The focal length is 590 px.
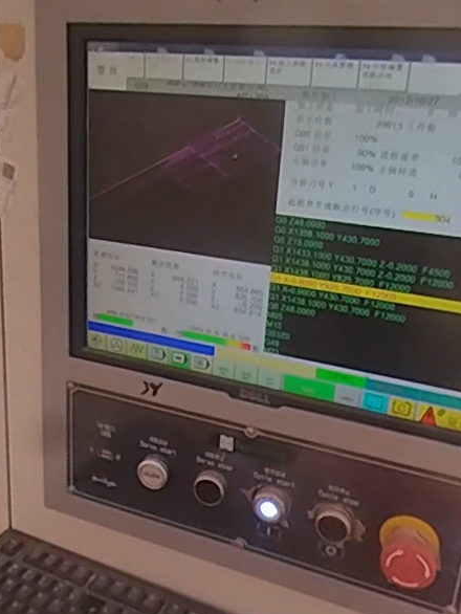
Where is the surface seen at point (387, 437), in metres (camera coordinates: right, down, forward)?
(0.124, 0.103, 0.481)

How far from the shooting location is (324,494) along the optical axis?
0.506 m

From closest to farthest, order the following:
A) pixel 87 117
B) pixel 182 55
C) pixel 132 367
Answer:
pixel 182 55
pixel 87 117
pixel 132 367

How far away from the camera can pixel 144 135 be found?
0.472m

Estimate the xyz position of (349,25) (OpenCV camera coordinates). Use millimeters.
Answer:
(81, -192, 394)

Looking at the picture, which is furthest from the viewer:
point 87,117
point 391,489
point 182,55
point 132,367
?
point 391,489

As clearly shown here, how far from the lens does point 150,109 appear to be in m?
0.462

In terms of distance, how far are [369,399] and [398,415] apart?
0.025 metres

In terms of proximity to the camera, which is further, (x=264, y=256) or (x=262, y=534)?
(x=262, y=534)

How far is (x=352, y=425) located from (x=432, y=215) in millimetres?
180

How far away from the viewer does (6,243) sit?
572 millimetres

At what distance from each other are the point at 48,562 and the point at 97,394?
0.207 meters

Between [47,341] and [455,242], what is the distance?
1.244 ft

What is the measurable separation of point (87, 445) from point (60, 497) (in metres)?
0.079

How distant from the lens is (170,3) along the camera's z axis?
16.47 inches

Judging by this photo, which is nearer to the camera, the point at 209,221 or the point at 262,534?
the point at 209,221

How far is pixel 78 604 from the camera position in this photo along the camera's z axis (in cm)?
58.4

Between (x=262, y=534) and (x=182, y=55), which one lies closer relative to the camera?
(x=182, y=55)

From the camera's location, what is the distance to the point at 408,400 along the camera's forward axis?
47.0 cm

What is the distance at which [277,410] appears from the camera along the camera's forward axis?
0.501m

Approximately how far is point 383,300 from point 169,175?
0.197m

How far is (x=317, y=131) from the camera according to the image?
1.406 ft

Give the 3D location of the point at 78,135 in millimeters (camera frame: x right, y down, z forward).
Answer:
(-132, -149, 501)
